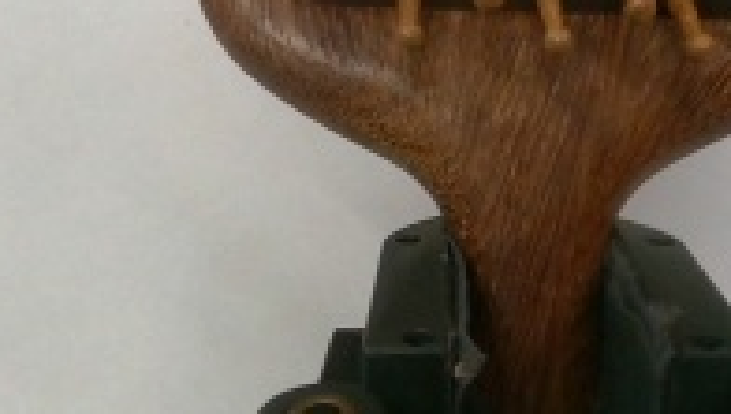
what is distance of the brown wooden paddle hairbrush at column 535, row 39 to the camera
7.9cm

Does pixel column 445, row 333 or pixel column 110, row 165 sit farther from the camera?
Pixel column 110, row 165

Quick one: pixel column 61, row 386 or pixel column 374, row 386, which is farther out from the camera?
Pixel column 61, row 386

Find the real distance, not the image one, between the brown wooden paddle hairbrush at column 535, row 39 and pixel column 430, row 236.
2.4cm

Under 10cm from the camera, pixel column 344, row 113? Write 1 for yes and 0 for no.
1

